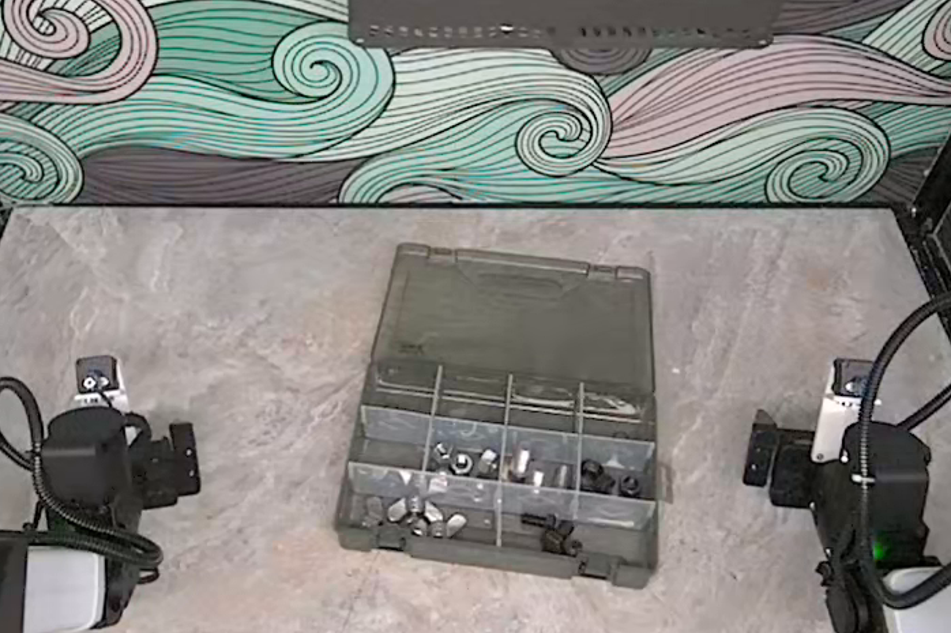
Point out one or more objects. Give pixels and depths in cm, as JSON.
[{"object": "black hex bolt", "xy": [556, 539], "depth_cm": 93.4}]
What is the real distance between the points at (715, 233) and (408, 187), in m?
0.385
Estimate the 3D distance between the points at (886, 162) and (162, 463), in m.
0.941
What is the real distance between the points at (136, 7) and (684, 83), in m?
0.619
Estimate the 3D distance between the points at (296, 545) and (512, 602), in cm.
21.2
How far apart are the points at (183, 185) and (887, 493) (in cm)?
86.6
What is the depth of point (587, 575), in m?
0.907
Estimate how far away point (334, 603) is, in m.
0.910
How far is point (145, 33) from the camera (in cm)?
109.3
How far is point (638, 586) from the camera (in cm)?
91.7
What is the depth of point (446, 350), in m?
1.081
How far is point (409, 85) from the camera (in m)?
1.141
